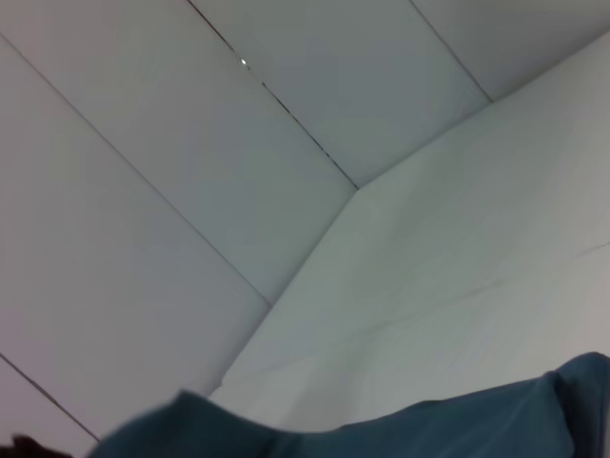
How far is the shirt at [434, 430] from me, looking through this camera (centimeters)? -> 44.8cm.
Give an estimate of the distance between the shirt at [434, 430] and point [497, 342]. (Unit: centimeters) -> 9.9cm.
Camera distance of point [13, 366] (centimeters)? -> 89.7cm.
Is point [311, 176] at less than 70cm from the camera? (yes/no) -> No.
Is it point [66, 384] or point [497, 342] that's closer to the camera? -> Point [497, 342].
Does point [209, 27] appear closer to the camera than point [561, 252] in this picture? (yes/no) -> No.
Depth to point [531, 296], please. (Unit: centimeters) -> 51.6cm.
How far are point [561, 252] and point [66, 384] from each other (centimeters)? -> 74.4cm.
